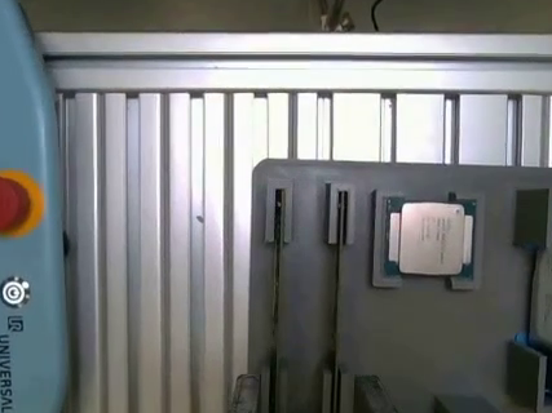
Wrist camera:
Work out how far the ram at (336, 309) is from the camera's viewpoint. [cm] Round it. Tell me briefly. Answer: Looking through the camera, the ram at (336, 309) is about 31 centimeters away.
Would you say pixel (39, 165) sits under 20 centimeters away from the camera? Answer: no
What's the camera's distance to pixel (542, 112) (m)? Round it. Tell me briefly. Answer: Looking through the camera, pixel (542, 112) is about 0.32 meters away.
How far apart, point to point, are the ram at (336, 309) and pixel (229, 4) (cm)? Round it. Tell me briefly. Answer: The estimated distance from pixel (229, 4) to the ram at (336, 309) is 101 centimeters.
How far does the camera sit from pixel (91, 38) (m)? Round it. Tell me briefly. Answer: In this image, the depth of pixel (91, 38) is roughly 0.32 meters.
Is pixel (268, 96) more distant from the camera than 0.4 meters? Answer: no
